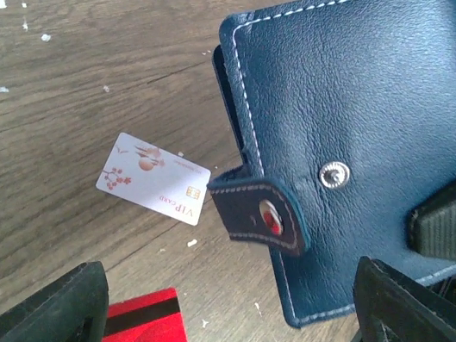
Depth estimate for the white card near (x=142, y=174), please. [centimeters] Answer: 27.6 centimeters
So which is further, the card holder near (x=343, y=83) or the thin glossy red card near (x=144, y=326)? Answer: The thin glossy red card
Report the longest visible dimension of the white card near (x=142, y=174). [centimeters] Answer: 8.5 centimeters
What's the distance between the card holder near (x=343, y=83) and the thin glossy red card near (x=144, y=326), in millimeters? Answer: 212 millimeters
